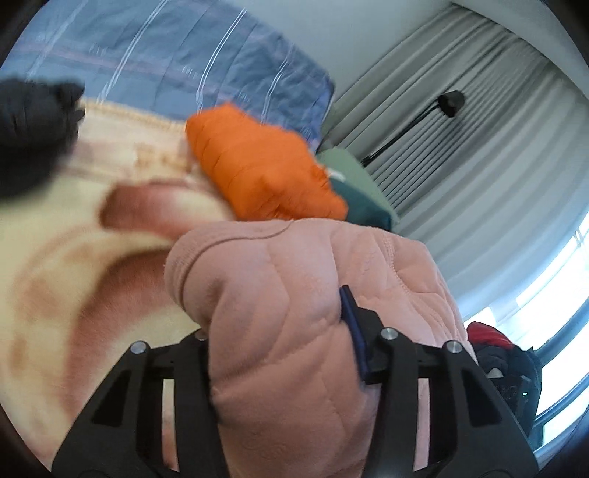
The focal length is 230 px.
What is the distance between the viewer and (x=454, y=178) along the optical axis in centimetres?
95.1

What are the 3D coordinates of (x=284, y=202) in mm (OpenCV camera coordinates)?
(-14, -42, 301)

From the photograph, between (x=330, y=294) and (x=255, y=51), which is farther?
(x=255, y=51)

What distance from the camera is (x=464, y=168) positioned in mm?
911

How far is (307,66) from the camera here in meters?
0.912

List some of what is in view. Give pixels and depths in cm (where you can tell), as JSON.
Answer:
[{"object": "floor lamp", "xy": [451, 100], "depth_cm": 74.1}, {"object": "blue plaid cover", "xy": [176, 74], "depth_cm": 53.8}, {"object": "folded orange jacket", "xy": [257, 172], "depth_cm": 27.2}, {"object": "black garment", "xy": [33, 128]}, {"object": "thick pink quilted garment", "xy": [294, 294], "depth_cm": 9.2}, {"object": "dark teal garment", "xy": [364, 205], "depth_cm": 44.5}]

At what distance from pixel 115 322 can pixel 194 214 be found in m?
0.158

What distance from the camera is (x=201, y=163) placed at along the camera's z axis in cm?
33.4

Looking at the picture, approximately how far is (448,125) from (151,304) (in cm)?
138.0

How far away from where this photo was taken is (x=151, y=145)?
36.1cm

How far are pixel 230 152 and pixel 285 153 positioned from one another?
10.5 cm

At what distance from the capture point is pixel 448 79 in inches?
34.94

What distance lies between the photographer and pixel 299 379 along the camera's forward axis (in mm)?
71

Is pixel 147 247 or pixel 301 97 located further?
pixel 301 97

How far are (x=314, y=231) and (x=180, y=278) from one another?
0.077m

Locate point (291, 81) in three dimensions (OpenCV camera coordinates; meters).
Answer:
(-0.018, -0.720, 0.894)

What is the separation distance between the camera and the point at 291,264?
3.98 inches

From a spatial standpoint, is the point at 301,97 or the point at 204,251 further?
the point at 301,97
